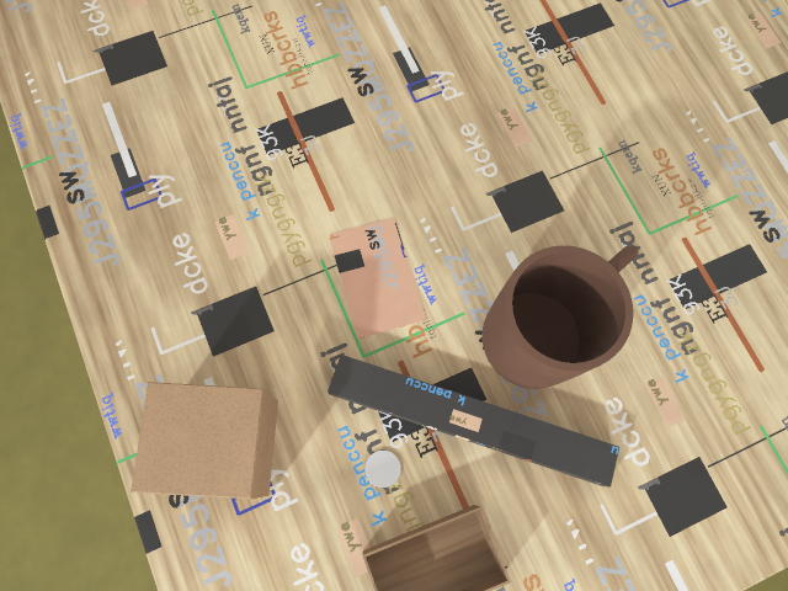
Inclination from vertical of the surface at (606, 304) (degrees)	0°
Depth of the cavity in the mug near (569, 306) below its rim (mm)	88 millimetres
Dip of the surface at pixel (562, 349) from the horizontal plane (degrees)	0°
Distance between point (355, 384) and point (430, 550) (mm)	125 millimetres
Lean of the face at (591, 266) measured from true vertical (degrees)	1°
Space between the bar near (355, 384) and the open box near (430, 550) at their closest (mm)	41 millimetres
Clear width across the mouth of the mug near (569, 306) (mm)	70 millimetres
